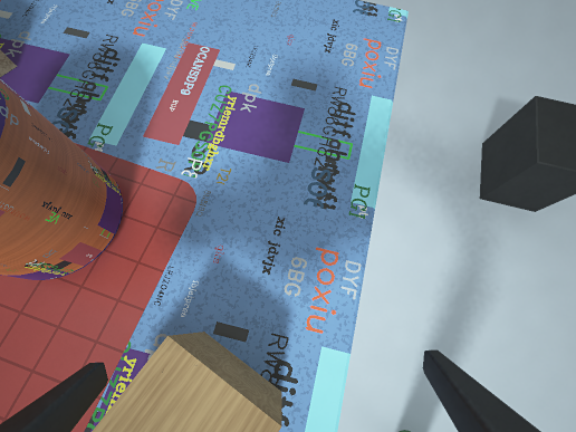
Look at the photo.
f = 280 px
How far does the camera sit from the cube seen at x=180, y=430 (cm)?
About 9.0 centimeters
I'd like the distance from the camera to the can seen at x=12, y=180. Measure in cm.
About 10.3 centimeters
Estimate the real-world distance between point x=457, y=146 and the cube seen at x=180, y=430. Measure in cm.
About 147.6 centimeters
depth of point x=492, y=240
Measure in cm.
About 111.5 centimeters
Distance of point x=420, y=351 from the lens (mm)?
About 962 millimeters
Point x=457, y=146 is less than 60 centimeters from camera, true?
Nope
